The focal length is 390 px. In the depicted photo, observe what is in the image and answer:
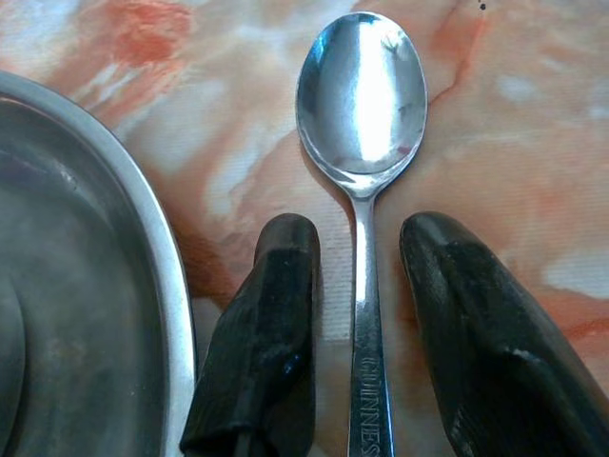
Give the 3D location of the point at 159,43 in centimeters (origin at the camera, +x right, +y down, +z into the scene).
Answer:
(-5.5, -7.1, 14.7)

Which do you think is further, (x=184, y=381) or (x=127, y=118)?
(x=127, y=118)

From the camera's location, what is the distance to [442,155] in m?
0.116

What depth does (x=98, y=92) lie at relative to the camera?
0.459 feet

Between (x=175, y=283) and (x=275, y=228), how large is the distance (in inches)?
1.29

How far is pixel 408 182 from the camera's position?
0.114 m

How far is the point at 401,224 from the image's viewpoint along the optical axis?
0.106 meters

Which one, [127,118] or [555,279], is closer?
[555,279]

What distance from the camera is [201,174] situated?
11.6cm

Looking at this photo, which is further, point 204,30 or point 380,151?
point 204,30

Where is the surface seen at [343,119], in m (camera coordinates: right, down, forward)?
(0.012, -0.032, 0.113)

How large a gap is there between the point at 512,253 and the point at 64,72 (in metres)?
0.168

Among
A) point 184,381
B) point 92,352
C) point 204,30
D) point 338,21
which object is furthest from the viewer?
point 204,30

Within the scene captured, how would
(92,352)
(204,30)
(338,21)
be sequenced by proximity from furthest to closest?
(204,30), (338,21), (92,352)

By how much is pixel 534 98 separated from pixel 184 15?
131mm

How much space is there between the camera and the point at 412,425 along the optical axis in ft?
0.281

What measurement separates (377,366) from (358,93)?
0.253 ft

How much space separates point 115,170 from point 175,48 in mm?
82

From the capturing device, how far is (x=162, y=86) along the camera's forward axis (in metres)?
0.138

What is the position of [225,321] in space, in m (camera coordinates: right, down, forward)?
(-0.015, 0.018, 0.074)

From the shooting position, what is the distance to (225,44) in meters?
0.141

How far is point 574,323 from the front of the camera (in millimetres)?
92

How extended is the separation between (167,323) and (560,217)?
0.103m
